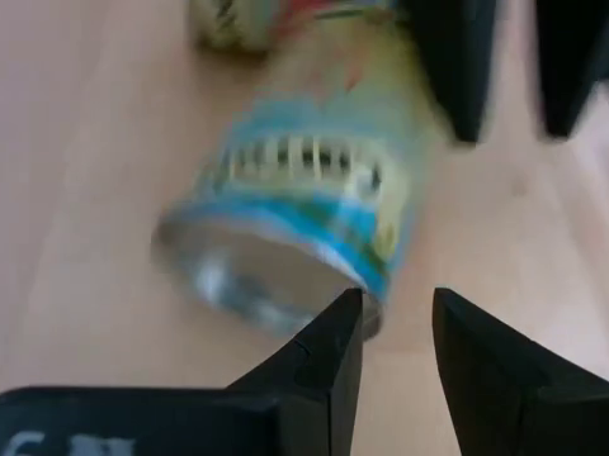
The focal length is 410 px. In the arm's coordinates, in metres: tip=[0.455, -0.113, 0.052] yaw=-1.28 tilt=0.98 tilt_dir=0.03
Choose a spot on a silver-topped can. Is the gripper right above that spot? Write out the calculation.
Silver-topped can: pixel (284, 233)
Going straight down, the gripper lands at: (336, 355)
Offset right in the image ≈ -0.033 m
Offset up in the image ≈ 0.007 m
Image right, in the arm's axes = (cos(yaw), sin(yaw)) = (cos(-1.28), sin(-1.28)) = (0.287, -0.958)
Image up, in the arm's axes = (-sin(yaw), cos(yaw)) = (0.958, 0.287)
Move = offset right × image right + offset up × image up = -0.033 × (0.287, -0.958) + 0.007 × (0.958, 0.287) = (-0.003, 0.034) m
New position = tip + move = (0.455, -0.113) + (-0.003, 0.034) = (0.452, -0.079) m
Length of the move = √((-0.003)² + 0.034²) = 0.034 m
Lined up (within 0.02 m)? 0.034 ≥ 0.02, so no
